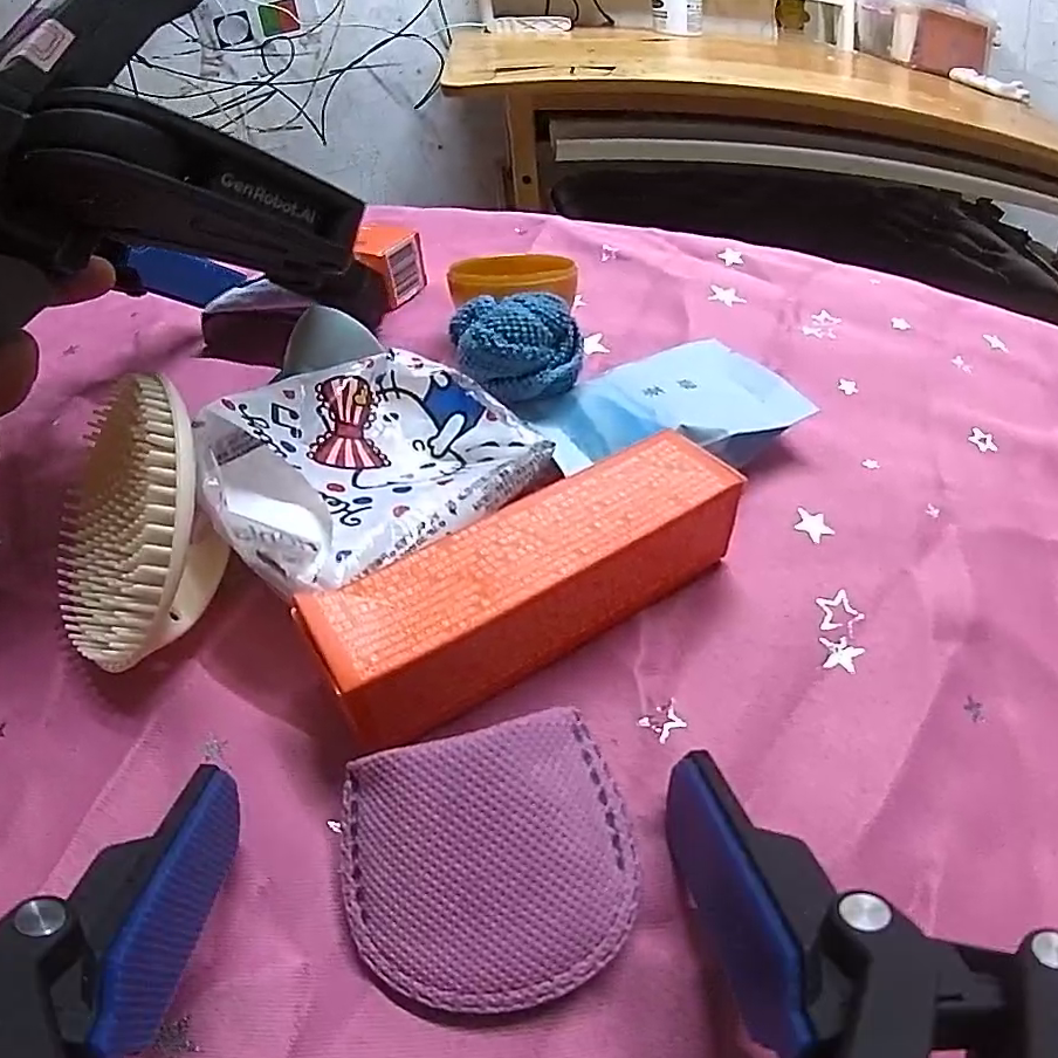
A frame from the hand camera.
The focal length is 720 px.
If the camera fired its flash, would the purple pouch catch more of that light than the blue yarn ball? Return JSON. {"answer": "yes"}
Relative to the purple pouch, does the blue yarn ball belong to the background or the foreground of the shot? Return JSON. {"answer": "the background"}
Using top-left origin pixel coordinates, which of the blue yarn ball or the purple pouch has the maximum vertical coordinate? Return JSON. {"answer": "the purple pouch"}
